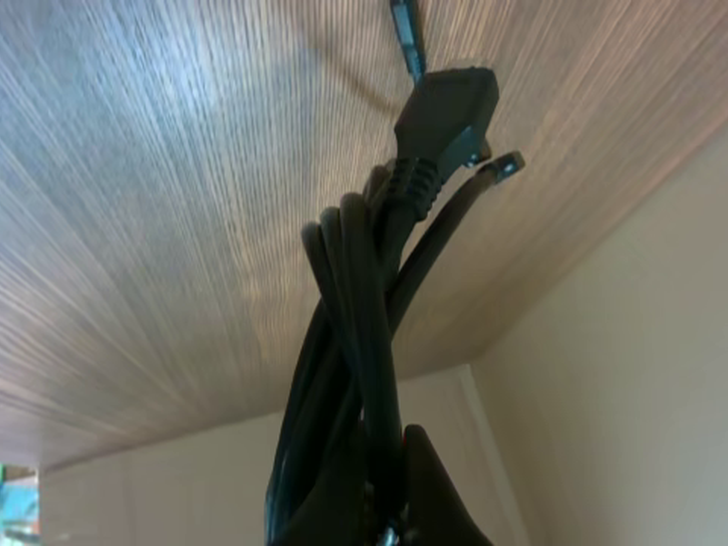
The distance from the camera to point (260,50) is 8.3 inches.
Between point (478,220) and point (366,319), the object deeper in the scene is point (478,220).
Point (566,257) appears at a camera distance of 22.0 inches.
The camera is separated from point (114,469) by 33.3 inches.
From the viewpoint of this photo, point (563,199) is 16.5 inches away.
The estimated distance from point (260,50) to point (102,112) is 3.0 inches.
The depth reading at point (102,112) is 8.7 inches.
